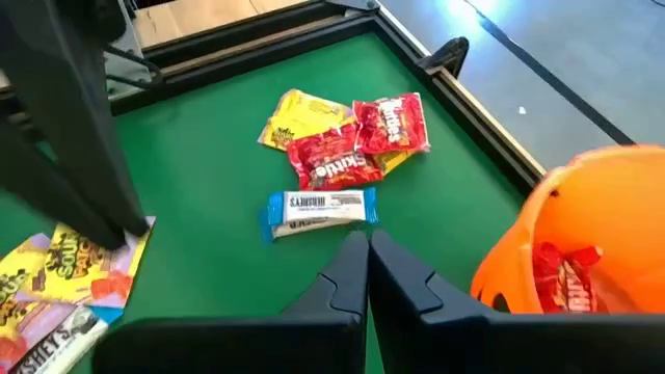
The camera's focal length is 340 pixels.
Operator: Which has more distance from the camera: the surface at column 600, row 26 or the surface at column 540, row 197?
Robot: the surface at column 600, row 26
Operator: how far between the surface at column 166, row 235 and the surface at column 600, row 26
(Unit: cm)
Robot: 248.7 centimeters
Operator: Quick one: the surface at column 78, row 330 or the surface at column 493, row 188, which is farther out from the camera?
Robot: the surface at column 493, row 188
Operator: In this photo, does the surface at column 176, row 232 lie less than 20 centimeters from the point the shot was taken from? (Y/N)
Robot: N
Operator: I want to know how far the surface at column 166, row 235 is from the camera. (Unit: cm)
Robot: 29.8 centimeters
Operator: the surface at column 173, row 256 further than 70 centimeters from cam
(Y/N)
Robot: N
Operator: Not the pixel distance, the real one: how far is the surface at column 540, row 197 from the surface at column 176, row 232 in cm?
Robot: 28.3 centimeters
